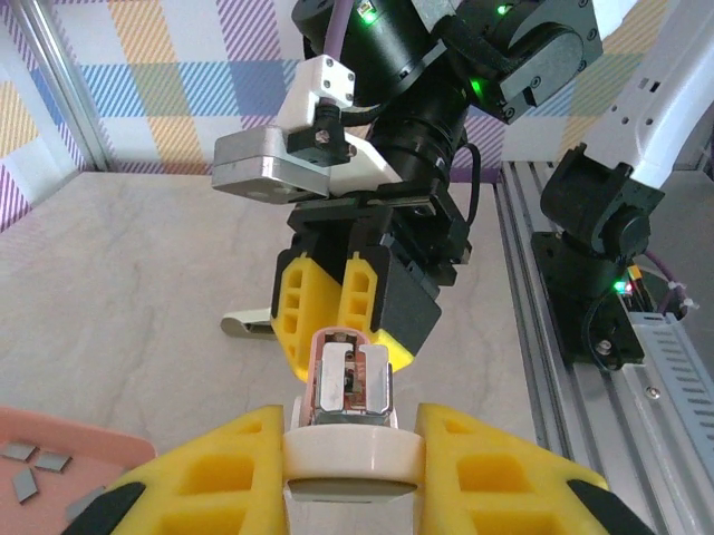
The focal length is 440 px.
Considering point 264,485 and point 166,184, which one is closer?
point 264,485

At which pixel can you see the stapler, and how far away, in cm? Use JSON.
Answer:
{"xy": [351, 385], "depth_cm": 9.3}

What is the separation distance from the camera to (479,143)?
2.326 ft

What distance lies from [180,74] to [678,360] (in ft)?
2.55

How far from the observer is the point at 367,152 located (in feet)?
0.67

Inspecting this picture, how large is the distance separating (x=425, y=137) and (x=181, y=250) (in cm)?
42.3

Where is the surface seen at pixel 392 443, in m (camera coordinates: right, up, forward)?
(0.007, -0.030, 0.074)

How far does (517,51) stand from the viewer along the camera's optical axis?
0.24 meters

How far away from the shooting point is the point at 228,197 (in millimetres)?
677

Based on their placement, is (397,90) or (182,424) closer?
(397,90)

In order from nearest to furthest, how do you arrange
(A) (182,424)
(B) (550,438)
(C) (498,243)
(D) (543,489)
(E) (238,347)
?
1. (D) (543,489)
2. (B) (550,438)
3. (A) (182,424)
4. (E) (238,347)
5. (C) (498,243)

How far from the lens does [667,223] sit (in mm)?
559

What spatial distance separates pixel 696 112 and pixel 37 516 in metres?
0.58

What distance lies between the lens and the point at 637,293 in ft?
1.53

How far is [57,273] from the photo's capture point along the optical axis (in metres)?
0.55

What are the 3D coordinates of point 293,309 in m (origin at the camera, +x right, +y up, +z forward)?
(-0.029, -0.021, 0.228)

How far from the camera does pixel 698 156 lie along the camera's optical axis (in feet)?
2.10

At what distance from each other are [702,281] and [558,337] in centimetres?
19.7
